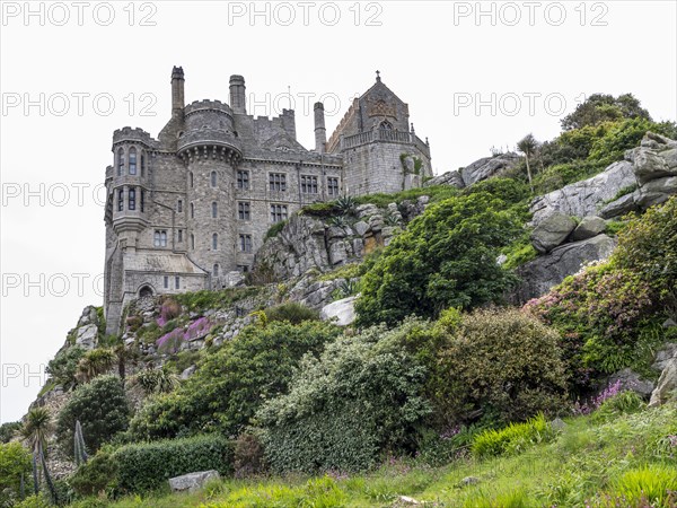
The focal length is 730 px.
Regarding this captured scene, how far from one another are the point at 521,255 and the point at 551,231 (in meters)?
1.54

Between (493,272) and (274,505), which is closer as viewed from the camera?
(274,505)

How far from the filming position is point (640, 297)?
18.4 metres

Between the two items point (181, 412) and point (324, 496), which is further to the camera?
point (181, 412)

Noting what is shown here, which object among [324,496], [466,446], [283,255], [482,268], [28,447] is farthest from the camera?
[283,255]

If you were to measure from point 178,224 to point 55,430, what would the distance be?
24403 millimetres

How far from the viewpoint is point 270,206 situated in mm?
61844

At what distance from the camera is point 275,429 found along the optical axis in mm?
22641

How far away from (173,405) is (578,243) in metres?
16.2

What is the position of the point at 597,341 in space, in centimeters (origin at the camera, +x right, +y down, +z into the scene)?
(672, 227, 1894)

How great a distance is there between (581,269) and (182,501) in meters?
14.3

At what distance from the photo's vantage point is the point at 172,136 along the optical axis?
2418 inches

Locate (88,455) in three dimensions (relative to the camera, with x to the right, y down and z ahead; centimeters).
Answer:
(-1070, 862, 3123)

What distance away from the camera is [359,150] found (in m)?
63.6

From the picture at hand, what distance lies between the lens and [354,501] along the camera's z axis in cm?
1391

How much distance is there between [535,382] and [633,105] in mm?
47515

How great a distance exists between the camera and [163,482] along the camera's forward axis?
902 inches

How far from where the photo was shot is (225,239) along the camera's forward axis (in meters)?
58.1

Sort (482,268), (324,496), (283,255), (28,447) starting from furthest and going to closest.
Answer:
(283,255) > (28,447) > (482,268) > (324,496)

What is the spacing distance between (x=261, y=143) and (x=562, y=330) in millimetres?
48897

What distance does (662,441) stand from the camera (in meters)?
11.7

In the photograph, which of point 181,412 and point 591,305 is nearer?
point 591,305

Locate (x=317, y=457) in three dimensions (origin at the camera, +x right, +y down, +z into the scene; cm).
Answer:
(-58, 569, 2039)
